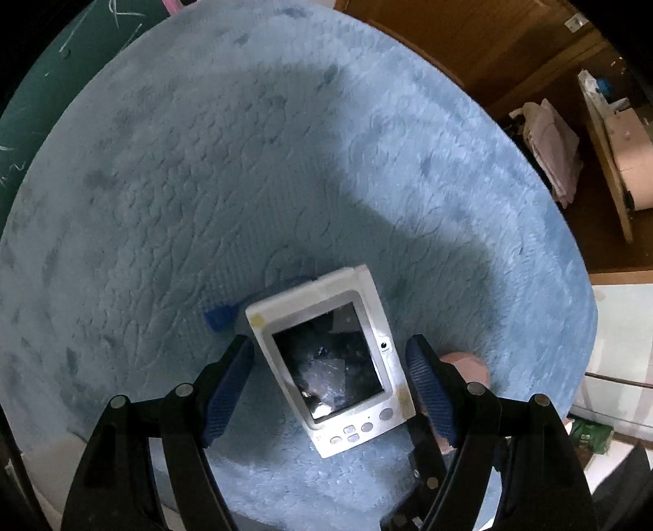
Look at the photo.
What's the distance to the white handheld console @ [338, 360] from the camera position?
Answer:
Approx. 10.6 centimetres.
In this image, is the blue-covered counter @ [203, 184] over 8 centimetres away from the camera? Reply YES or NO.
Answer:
YES.
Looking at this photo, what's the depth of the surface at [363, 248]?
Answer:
Approx. 13.0 centimetres.
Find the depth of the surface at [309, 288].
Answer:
Approx. 10.3 centimetres.
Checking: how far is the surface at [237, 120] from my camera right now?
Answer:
Approx. 12.0 centimetres.
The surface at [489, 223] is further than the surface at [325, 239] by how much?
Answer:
Approx. 2.1 centimetres.
